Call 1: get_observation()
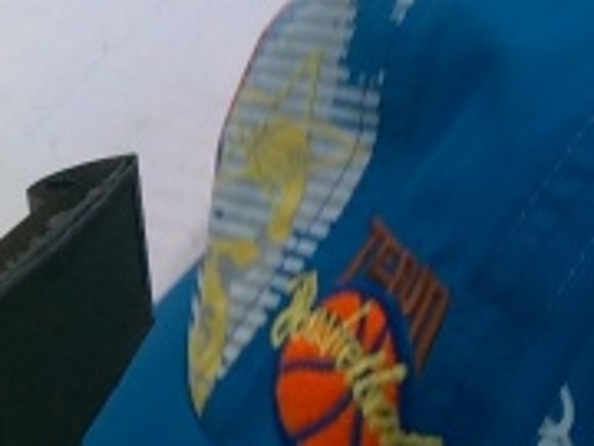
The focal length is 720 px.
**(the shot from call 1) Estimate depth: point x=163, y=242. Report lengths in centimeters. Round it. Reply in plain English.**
The depth is 23cm.

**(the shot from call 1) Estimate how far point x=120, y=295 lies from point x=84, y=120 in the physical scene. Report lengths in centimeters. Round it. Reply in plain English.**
Straight line: 18cm.

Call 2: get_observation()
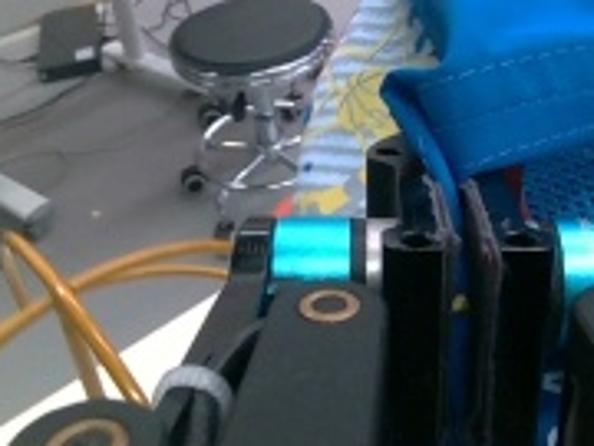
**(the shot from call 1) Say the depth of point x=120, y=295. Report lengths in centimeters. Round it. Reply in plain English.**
10cm from the camera.

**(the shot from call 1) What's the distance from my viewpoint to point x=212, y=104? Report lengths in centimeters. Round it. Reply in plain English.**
Maybe 26cm.

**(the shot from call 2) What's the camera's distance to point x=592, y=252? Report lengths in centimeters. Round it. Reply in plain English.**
8cm.

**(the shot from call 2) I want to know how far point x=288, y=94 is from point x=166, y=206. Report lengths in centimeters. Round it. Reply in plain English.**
About 46cm.

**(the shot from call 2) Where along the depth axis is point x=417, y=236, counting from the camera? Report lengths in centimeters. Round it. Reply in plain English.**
I'd estimate 9cm.

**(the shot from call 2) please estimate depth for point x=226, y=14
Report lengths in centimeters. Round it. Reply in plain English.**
About 142cm.

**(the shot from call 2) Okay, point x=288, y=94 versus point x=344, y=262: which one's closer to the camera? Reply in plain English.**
Should be point x=344, y=262.

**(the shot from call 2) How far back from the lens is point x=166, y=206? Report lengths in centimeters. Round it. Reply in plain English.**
About 166cm.

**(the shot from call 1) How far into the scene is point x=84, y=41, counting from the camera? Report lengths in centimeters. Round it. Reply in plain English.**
Depth: 29cm.

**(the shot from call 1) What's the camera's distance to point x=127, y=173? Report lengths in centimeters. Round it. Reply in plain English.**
About 10cm from the camera.

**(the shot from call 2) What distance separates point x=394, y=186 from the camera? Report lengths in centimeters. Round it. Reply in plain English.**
10cm or so.

